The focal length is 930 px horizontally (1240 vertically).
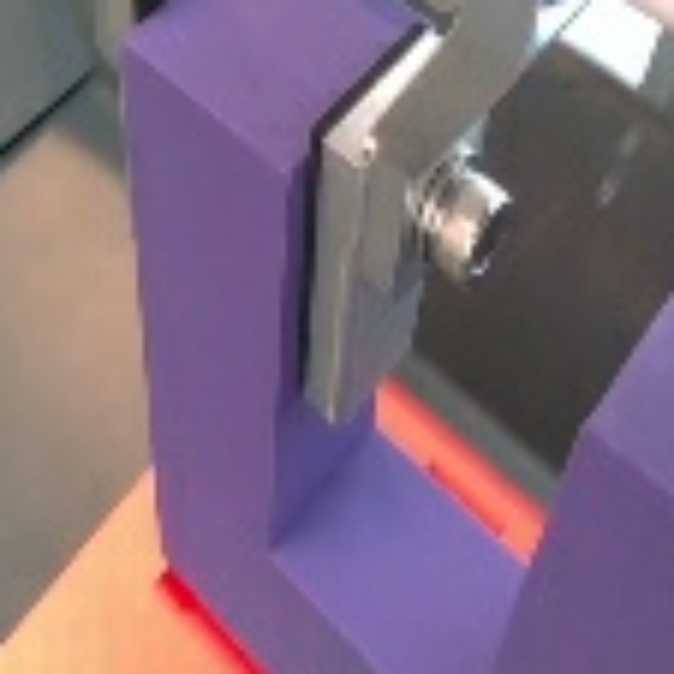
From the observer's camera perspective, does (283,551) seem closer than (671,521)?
No

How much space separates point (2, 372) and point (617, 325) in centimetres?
31.6

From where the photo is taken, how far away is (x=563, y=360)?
18.86 inches

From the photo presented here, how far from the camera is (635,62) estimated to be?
17.77 inches

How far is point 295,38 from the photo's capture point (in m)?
0.125

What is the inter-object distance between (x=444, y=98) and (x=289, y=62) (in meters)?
0.022

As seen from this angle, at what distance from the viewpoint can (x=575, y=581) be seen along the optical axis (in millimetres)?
112

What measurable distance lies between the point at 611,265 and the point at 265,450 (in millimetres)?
335

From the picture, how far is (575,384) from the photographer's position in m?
0.479

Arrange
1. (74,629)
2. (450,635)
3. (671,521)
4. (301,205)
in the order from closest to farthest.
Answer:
1. (671,521)
2. (301,205)
3. (450,635)
4. (74,629)

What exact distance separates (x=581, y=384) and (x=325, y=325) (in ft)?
1.207

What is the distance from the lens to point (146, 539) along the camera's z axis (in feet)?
1.306

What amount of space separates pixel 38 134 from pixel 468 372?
29.1 cm

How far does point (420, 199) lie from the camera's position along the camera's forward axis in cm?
11.5

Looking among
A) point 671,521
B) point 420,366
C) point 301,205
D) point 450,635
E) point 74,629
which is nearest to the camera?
point 671,521

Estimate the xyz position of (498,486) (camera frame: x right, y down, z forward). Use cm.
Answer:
(7.2, 5.1, 42.9)

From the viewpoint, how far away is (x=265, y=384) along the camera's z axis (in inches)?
5.41

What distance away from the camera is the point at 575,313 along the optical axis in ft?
1.537

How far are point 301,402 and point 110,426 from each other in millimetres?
361

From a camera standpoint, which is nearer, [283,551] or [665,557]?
[665,557]

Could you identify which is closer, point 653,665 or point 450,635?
point 653,665

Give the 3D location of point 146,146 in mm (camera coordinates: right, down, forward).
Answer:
(-27, -20, 131)

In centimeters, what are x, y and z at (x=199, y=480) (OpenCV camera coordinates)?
(-2.5, 1.9, 16.6)
